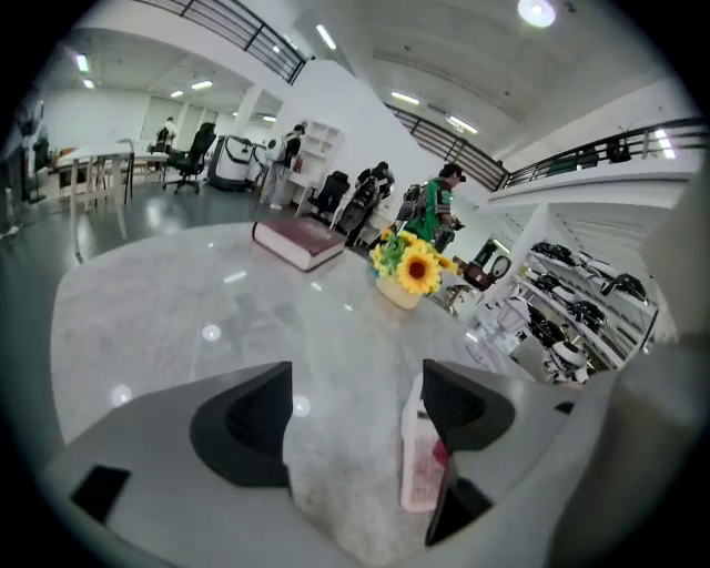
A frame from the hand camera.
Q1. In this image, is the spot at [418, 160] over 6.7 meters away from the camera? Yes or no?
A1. no

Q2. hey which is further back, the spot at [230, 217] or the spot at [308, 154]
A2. the spot at [308, 154]

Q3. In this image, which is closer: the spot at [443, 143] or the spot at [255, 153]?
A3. the spot at [255, 153]

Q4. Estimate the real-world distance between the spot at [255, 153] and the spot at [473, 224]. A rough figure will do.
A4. 5.9 meters

